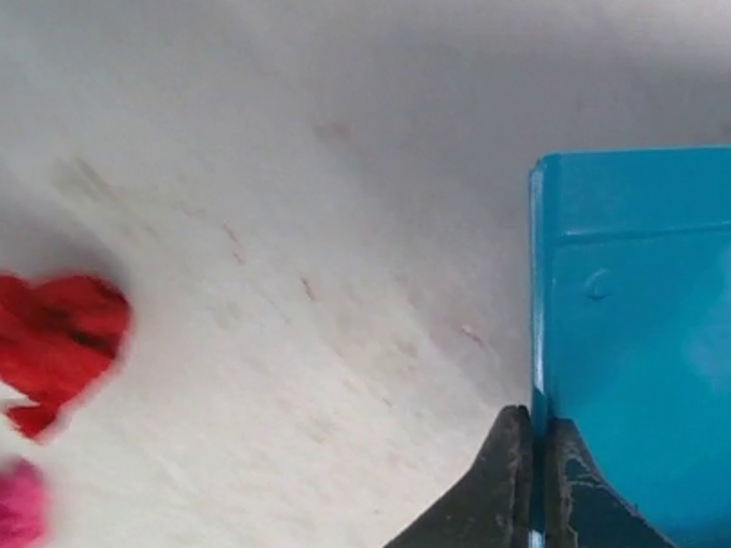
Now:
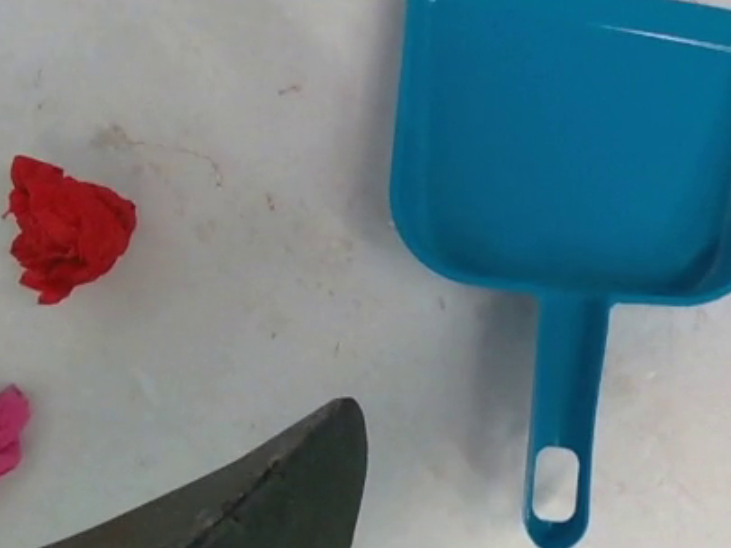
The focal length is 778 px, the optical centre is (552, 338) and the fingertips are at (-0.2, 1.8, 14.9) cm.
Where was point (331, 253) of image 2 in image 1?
[387, 356]
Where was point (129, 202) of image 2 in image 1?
[117, 296]
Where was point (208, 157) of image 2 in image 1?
[220, 222]
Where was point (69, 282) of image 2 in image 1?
[54, 404]
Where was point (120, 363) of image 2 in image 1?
[139, 448]
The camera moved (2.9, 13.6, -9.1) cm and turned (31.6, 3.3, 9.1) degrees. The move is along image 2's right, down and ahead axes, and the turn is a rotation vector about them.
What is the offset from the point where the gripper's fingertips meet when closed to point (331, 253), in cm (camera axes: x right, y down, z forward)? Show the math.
In image 1: (387, 356)
Lens distortion: small
Without the rotation = (387, 356) rotated by (-31.6, -3.3, -9.1) degrees = (345, 884)
Disparity in y = 884 − 253 = 631 px
Pixels from centre = 884 − 338 = 546 px
Depth = (focal length × move down − pixels from centre × move ahead) ÷ disparity = (778 × 13.6 − 546 × (-9.1)) ÷ 631 = (10580.8 − (-4968.6)) ÷ 631 = 15549.4 ÷ 631 = 24.6 cm
Right of the camera = (x − centre x) × depth ÷ focal length = (331 − 552) × 24.6 ÷ 778 = -7.0 cm
Down from the camera = (y − centre y) × depth ÷ focal length = (253 − 338) × 24.6 ÷ 778 = -2.7 cm
From the fingertips = (right, down, depth) − fingertips = (-7.0, -2.7, 24.6) − (-0.2, 1.8, 14.9) = (-6.8, -4.5, 9.7) cm
Is that point where the fingertips would close? no
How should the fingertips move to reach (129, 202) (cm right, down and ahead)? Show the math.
In image 1: (117, 296)
Lens distortion: small
Without the rotation = (117, 296) rotated by (-31.6, -3.3, -9.1) degrees = (12, 863)
Disparity in y = 863 − 202 = 661 px
Pixels from centre = 863 − 338 = 525 px
Depth = (focal length × move down − pixels from centre × move ahead) ÷ disparity = (778 × 13.6 − 525 × (-9.1)) ÷ 661 = (10580.8 − (-4777.5)) ÷ 661 = 15358.3 ÷ 661 = 23.2 cm
Right of the camera = (x − centre x) × depth ÷ focal length = (129 − 552) × 23.2 ÷ 778 = -12.6 cm
Down from the camera = (y − centre y) × depth ÷ focal length = (202 − 338) × 23.2 ÷ 778 = -4.1 cm
From the fingertips = (right, down, depth) − fingertips = (-12.6, -4.1, 23.2) − (-0.2, 1.8, 14.9) = (-12.4, -5.9, 8.3) cm
Is that point where the fingertips would close? no
